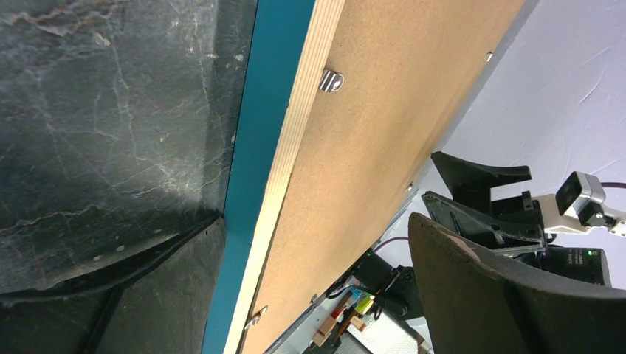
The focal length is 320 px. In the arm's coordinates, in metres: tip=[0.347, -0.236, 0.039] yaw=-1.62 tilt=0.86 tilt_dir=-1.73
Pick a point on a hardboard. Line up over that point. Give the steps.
Hardboard: pixel (411, 46)
Spot straight below the gripper: (289, 198)
Gap right in the image: about 0.116 m
Gap up in the image: about 0.023 m
Image right, in the arm's axes = (cos(yaw), sin(yaw)) = (cos(-1.62), sin(-1.62)) = (-0.049, -0.999)
Image up, in the arm's axes = (-sin(yaw), cos(yaw)) = (0.999, -0.049)
Move = gap right * image right + gap up * image up = 0.116 * (-0.049, -0.999) + 0.023 * (0.999, -0.049) = (0.017, -0.117) m
Goal = tip + move = (0.347, -0.236) + (0.017, -0.117) = (0.364, -0.353) m
Length of the move = sqrt(0.017^2 + (-0.117)^2) = 0.118 m
Lined up to begin with (within 0.02 m)? 0.118 >= 0.02, so no
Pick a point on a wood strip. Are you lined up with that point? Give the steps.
Wood strip: pixel (316, 60)
Spot straight below the gripper: (289, 198)
Gap right in the image: about 0.021 m
Gap up in the image: about 0.067 m
Image right, in the arm's axes = (cos(yaw), sin(yaw)) = (cos(-1.62), sin(-1.62)) = (-0.049, -0.999)
Image up, in the arm's axes = (-sin(yaw), cos(yaw)) = (0.999, -0.049)
Move = gap right * image right + gap up * image up = 0.021 * (-0.049, -0.999) + 0.067 * (0.999, -0.049) = (0.066, -0.024) m
Goal = tip + move = (0.347, -0.236) + (0.066, -0.024) = (0.413, -0.260) m
Length of the move = sqrt(0.066^2 + (-0.024)^2) = 0.070 m
Lined up (within 0.02 m)? 0.070 >= 0.02, so no
